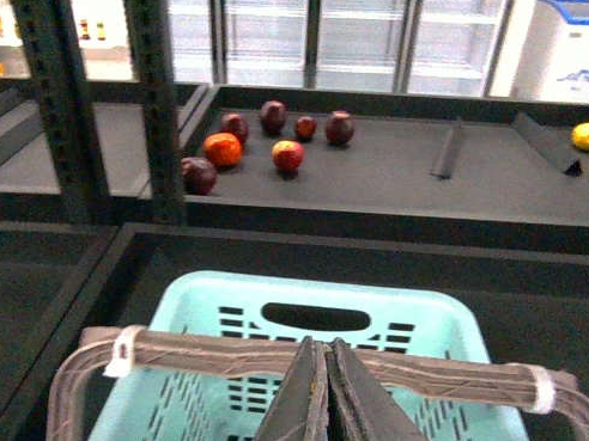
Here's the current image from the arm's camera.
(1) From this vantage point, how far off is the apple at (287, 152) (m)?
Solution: 1.11 m.
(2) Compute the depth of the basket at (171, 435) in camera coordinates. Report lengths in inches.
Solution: 16 in.
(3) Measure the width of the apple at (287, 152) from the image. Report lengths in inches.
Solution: 3 in.
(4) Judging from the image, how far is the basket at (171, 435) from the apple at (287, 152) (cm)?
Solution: 80 cm.
